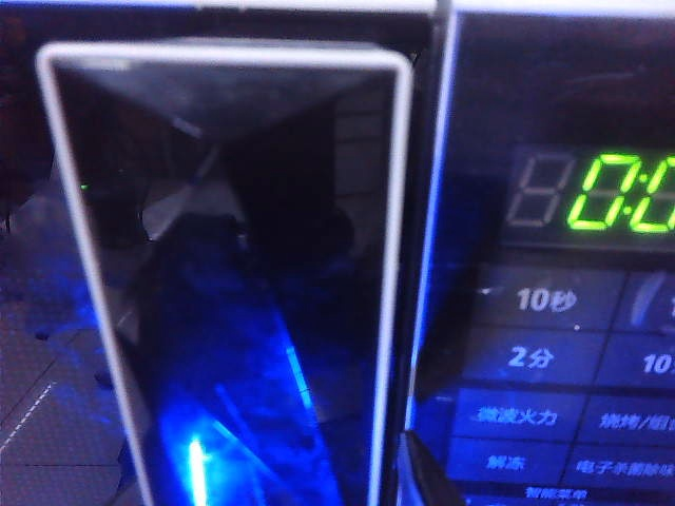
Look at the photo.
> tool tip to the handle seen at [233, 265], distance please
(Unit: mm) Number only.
54
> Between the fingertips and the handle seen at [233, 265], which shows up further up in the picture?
the handle seen at [233, 265]
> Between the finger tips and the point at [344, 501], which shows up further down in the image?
the point at [344, 501]
